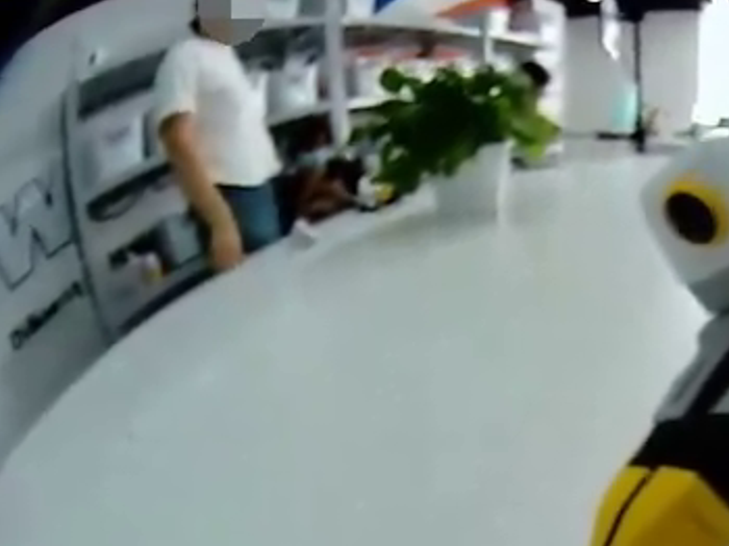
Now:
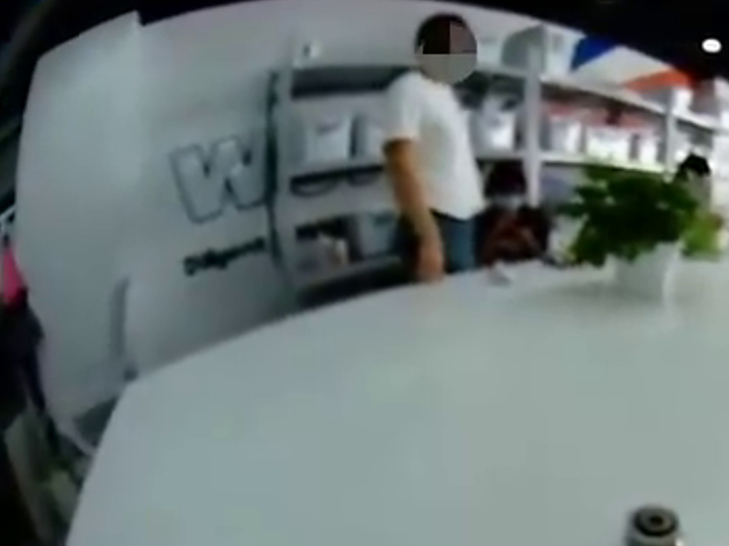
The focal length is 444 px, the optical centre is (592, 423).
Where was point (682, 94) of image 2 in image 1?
[498, 15]
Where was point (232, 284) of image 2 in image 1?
[55, 343]
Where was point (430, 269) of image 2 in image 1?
[228, 254]
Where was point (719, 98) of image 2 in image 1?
[538, 14]
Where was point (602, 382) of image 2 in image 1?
[426, 339]
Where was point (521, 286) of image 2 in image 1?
[331, 240]
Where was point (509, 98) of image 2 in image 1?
[310, 53]
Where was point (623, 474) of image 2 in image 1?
[484, 508]
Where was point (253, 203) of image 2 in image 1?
[61, 245]
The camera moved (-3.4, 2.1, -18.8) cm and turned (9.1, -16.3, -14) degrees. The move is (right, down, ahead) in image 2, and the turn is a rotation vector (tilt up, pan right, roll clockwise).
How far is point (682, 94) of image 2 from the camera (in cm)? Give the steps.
Same point in image 1: (498, 15)
Lens distortion: too large to triangulate
Depth ≈ 289.5 cm
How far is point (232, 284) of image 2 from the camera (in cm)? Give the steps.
Same point in image 1: (55, 343)
Lens distortion: too large to triangulate
Depth ≈ 173.0 cm
